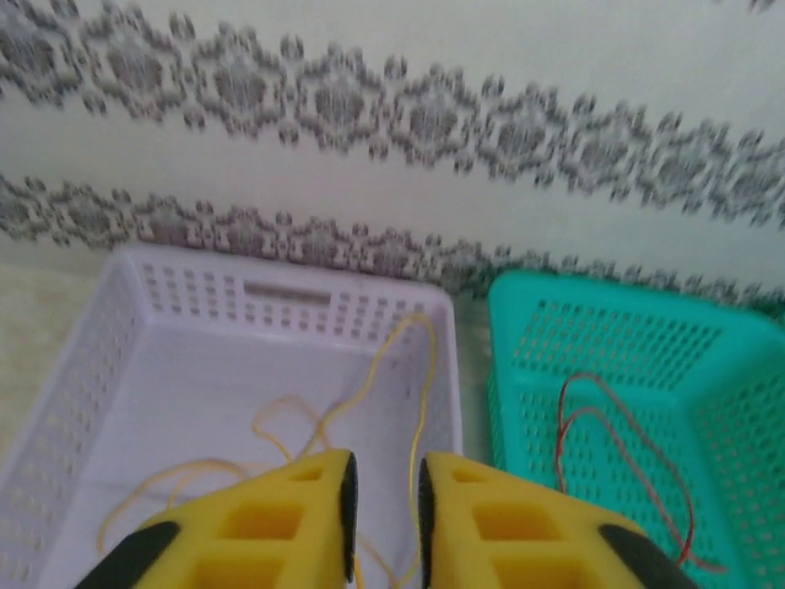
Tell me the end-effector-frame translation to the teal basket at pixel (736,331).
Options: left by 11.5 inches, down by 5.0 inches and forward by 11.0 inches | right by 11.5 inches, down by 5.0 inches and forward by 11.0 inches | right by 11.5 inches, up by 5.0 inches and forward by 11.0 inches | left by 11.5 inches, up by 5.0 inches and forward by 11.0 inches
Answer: right by 11.5 inches, down by 5.0 inches and forward by 11.0 inches
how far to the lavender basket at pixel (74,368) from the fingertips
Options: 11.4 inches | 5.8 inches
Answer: 11.4 inches
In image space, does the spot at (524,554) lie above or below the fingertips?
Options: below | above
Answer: below
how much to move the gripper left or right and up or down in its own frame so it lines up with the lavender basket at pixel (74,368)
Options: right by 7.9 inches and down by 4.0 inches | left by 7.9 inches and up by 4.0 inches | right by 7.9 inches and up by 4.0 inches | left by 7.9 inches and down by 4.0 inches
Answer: left by 7.9 inches and down by 4.0 inches
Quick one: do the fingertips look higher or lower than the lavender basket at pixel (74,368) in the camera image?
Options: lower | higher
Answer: lower
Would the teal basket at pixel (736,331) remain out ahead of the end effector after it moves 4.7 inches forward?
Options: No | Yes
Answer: Yes
